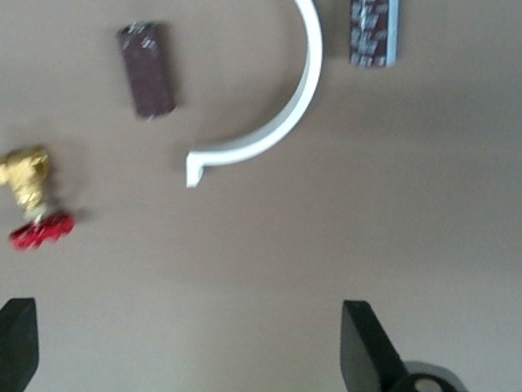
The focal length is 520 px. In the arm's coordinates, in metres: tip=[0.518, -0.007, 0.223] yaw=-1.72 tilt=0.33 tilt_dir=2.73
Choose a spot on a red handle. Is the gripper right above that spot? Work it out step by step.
Red handle: at (42, 232)
Spot straight below the gripper: (233, 94)
Gap right in the picture ≈ -0.148 m
Gap up in the picture ≈ -0.104 m
Picture right, in the arm's axes = (cos(yaw), sin(yaw)) = (cos(-1.72), sin(-1.72)) = (-0.149, -0.989)
Picture up, in the arm's axes = (-sin(yaw), cos(yaw)) = (0.989, -0.149)
Move = gap right · picture right + gap up · picture up = -0.148 · (-0.149, -0.989) + (-0.104) · (0.989, -0.149) = (-0.081, 0.162) m
New position = tip + move = (0.518, -0.007) + (-0.081, 0.162) = (0.437, 0.155) m
Distance to move = √((-0.081)² + 0.162²) = 0.181 m
Lined up (within 0.02 m)? 0.181 ≥ 0.02, so no
